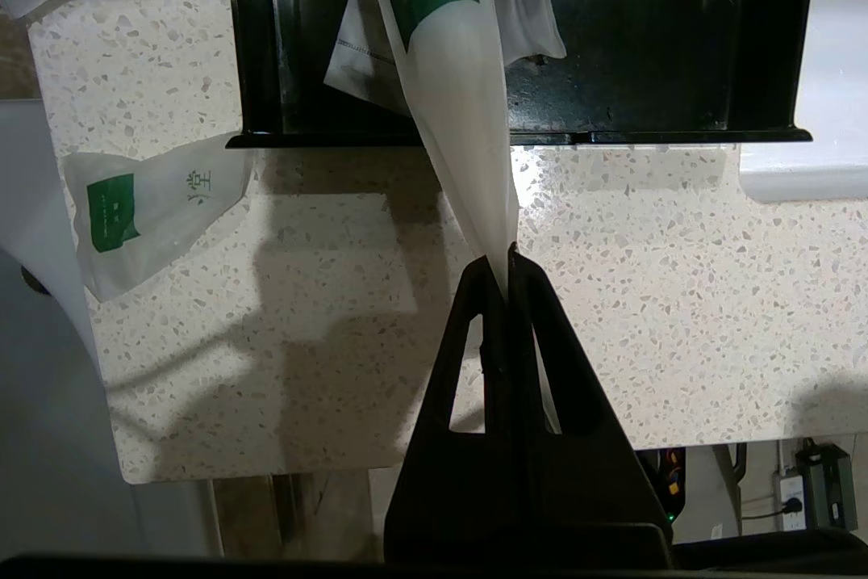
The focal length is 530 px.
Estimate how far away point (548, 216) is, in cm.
25.1
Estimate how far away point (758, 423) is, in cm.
28.1
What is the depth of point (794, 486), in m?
1.243
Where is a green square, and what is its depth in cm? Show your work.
Location: (112, 192)
Edge pixels: (109, 179), (116, 248)
Apparent span = sqrt((116 - 109)^2 + (248 - 179)^2) = 69 px
Physical span ≈ 2.8 cm
Distance from the camera = focal length * physical span / apparent span = 530 * 2.8 / 69 = 21.5 cm
